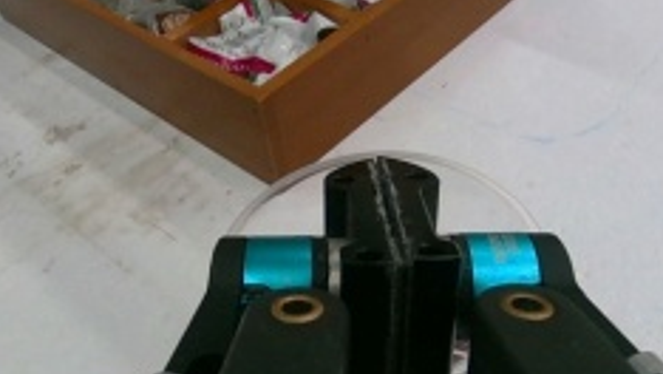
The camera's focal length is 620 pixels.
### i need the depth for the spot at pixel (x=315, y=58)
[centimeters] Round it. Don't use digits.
twenty-five centimetres

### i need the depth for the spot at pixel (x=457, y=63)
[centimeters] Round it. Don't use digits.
thirty-three centimetres

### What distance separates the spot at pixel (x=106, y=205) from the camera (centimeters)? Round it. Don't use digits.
twenty-eight centimetres

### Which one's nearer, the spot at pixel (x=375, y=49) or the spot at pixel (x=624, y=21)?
the spot at pixel (x=375, y=49)

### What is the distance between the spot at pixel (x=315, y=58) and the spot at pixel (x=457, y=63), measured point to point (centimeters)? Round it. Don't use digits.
ten centimetres

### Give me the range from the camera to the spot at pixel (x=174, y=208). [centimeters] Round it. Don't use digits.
twenty-seven centimetres

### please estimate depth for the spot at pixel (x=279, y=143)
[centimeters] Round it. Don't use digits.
twenty-six centimetres

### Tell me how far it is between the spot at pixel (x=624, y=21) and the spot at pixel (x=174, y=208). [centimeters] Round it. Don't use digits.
twenty-five centimetres

